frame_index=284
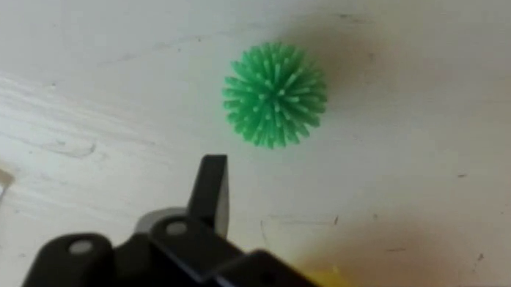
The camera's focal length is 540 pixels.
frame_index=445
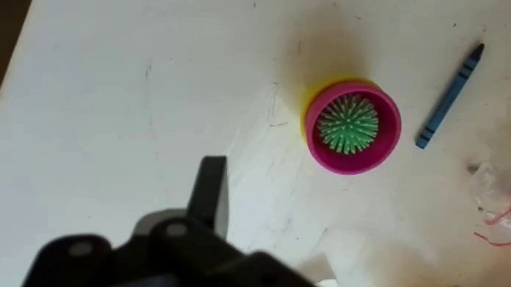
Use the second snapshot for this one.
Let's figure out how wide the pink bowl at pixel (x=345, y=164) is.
5.9 cm

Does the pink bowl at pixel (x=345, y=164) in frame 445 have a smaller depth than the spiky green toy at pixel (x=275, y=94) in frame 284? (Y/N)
N

